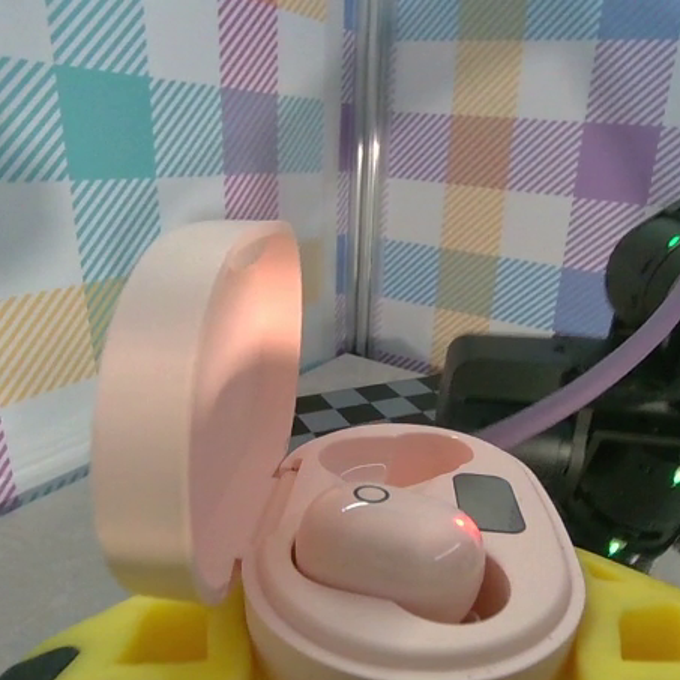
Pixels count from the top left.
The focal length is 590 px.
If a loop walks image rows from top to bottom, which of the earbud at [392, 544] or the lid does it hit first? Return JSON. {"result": "the lid"}
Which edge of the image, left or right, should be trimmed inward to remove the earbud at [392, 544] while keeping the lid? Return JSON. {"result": "right"}
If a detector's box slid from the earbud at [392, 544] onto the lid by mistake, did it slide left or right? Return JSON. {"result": "left"}
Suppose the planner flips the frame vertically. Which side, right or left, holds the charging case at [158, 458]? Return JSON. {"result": "left"}
